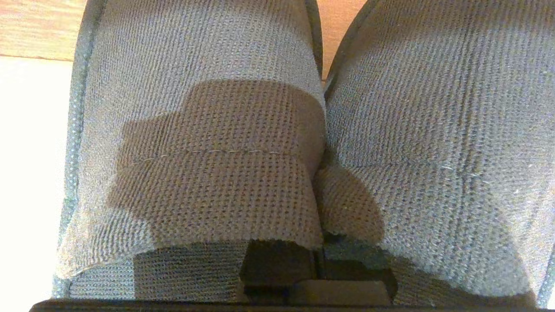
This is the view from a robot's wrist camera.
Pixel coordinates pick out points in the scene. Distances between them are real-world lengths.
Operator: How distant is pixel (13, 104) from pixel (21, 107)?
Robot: Best guess: 0.5cm.
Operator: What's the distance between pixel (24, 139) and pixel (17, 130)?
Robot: Roughly 0.7cm.
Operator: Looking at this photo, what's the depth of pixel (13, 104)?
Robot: About 17.3cm.
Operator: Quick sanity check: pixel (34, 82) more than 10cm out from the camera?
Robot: Yep
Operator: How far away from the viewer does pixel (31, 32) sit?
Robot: Depth: 18.5cm.
